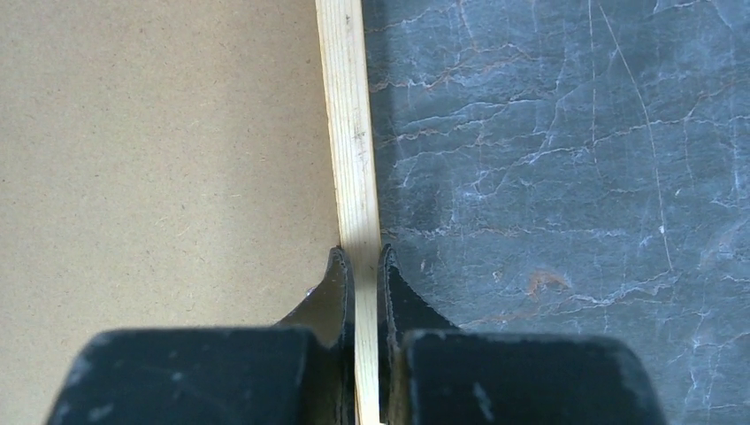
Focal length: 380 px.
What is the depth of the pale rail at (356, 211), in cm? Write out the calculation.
Real span ≈ 1.5 cm
Edge pixels: (337, 213), (378, 209)
Span in pixels = √((378 − 337)² + (213 − 209)²) = 41 px
Depth = focal length × real span / span in pixels = 380 × 1.5 / 41 = 13.9 cm
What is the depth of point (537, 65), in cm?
14.8
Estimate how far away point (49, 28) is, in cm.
14.4
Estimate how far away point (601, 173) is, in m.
0.157
